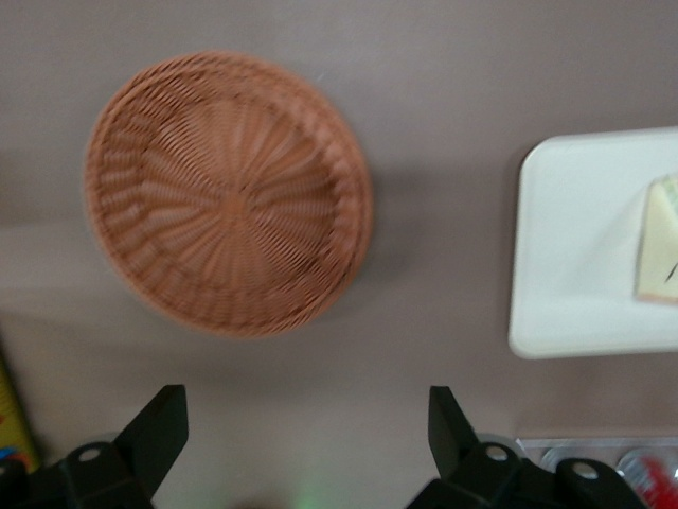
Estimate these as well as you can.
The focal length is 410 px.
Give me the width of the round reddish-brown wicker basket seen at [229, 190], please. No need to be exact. approximately 29 cm
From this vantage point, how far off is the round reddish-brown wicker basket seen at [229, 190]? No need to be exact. approximately 45 cm
